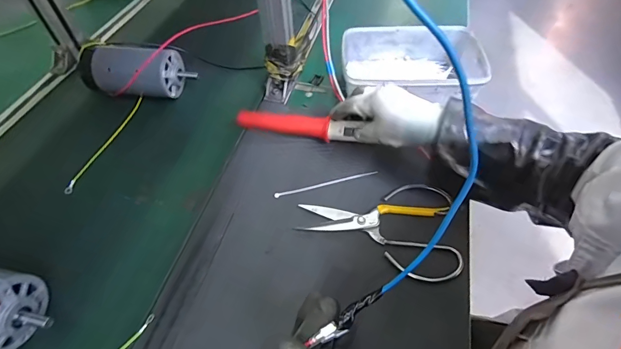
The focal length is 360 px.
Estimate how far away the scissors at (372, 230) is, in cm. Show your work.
Edges: (294, 228), (449, 201)
Real size parallel to the image plane ≈ 19.9 cm
Apparent size = √((449 - 294)² + (228 - 201)²) = 157 px
Depth = focal length · real size / apparent size = 360 · 19.9 / 157 = 45.6 cm
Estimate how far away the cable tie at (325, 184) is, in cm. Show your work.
Edges: (273, 196), (377, 170)
Real size parallel to the image plane ≈ 15.0 cm
Apparent size = √((377 - 273)² + (196 - 170)²) = 107 px
Depth = focal length · real size / apparent size = 360 · 15.0 / 107 = 50.5 cm
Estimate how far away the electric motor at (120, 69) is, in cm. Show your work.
Edges: (78, 67), (197, 75)
Real size parallel to the image plane ≈ 20.9 cm
Apparent size = √((197 - 78)² + (75 - 67)²) = 119 px
Depth = focal length · real size / apparent size = 360 · 20.9 / 119 = 63.2 cm
